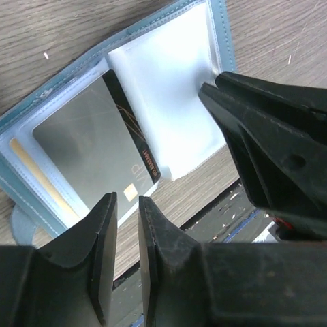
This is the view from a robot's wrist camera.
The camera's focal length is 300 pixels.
Question: how far sideways is the dark credit card seen at [88, 147] from the tool tip
Answer: left by 20mm

Question: Along the approach direction, how far is the dark credit card seen at [88, 147] past the fingertips?
A: 115mm
B: 55mm
C: 27mm
Answer: C: 27mm

